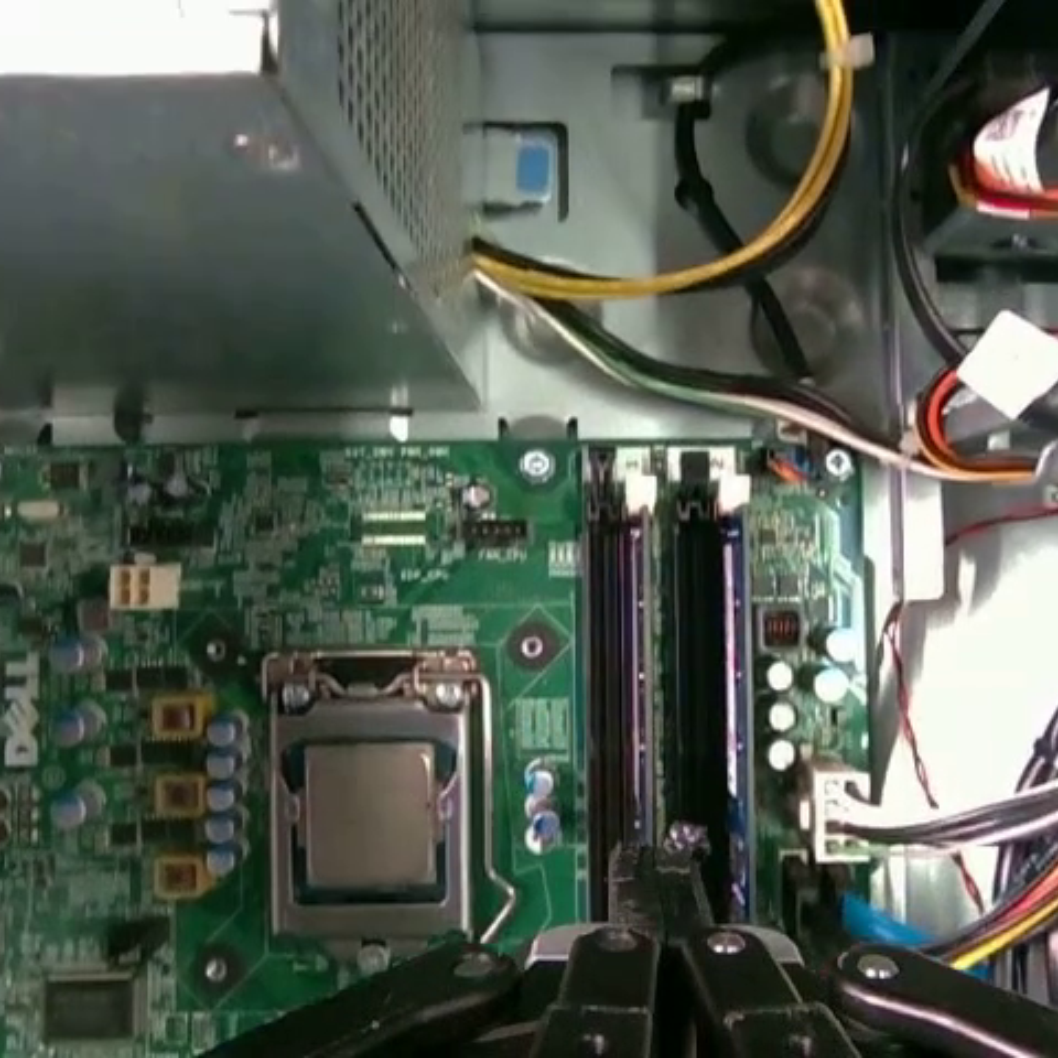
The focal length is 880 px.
Prompt: Would you say the CPU socket at (373,818) is wider than 9 centimetres?
Response: no

Prompt: Checking: how far is the CPU socket at (373,818) from my camera right now (cm)?
Response: 20.0 centimetres

Prompt: The green motherboard at (166,664) — depth (cm)?
Response: 20.6 centimetres

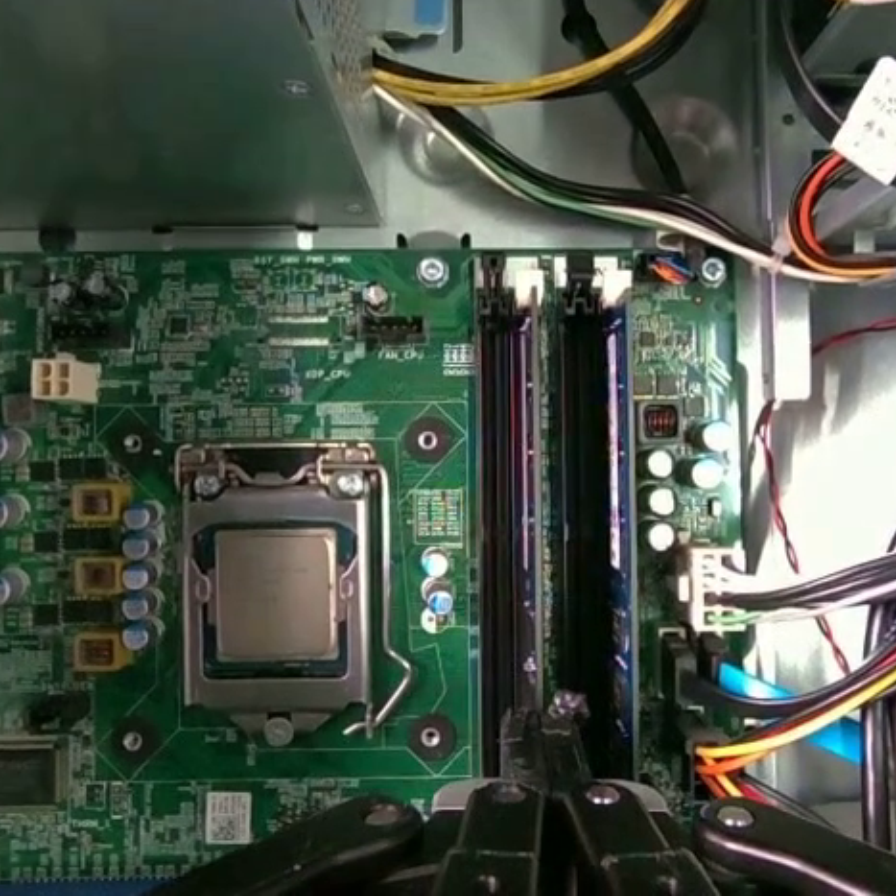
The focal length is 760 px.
Prompt: Would you say the processor socket at (275,597) is wider than 4 centimetres?
Response: no

Prompt: Checking: how far is the green motherboard at (171,340) from my camera right now (cm)?
Response: 19.4 centimetres

Prompt: The processor socket at (275,597) — depth (cm)?
Response: 18.7 centimetres

